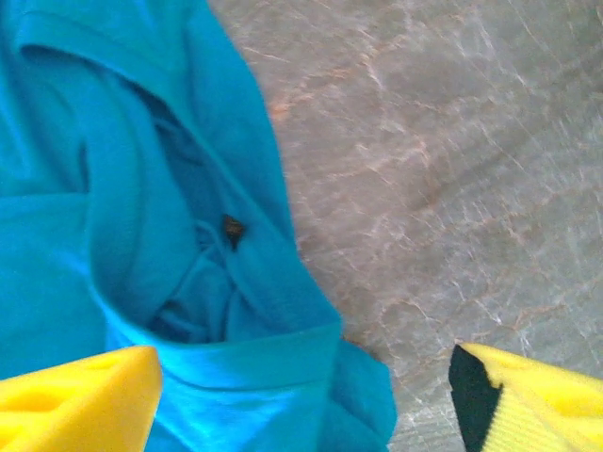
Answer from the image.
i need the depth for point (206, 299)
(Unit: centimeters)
That's 16.5 cm.

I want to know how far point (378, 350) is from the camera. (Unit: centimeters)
20.2 cm from the camera.

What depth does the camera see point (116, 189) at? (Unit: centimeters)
Maybe 16.7 cm.

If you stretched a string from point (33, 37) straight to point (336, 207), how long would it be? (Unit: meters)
Roughly 0.166 m in a straight line.

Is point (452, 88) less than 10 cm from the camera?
No.

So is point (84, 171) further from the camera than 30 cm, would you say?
No.

